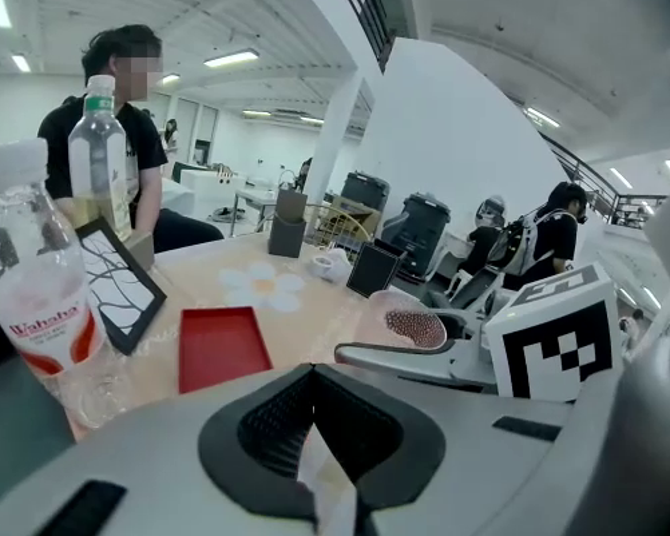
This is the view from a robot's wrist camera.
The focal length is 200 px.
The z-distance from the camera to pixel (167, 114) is 296.8 cm.
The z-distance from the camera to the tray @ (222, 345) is 22.1 cm.
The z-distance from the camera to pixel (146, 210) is 51.4 cm.
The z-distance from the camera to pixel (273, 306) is 32.7 cm.
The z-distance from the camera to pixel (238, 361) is 21.2 cm.
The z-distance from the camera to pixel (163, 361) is 16.9 cm.
